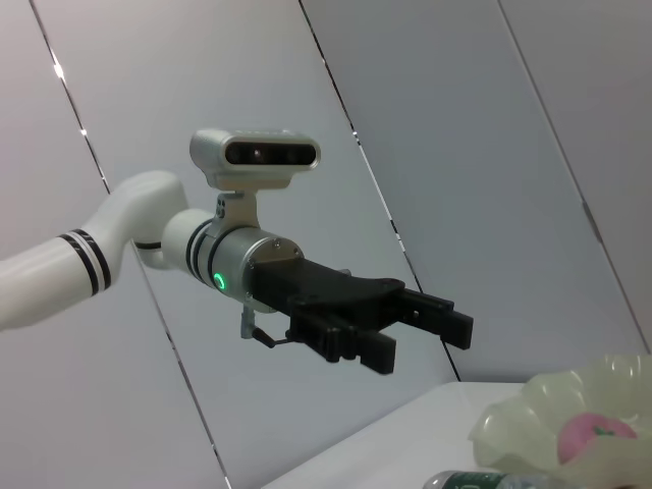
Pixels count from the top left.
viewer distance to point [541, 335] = 80.7 cm.
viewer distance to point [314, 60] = 102.5 cm.
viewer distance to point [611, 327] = 69.8 cm.
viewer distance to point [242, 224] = 47.6 cm.
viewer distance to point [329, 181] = 100.4 cm.
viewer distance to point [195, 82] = 94.9 cm.
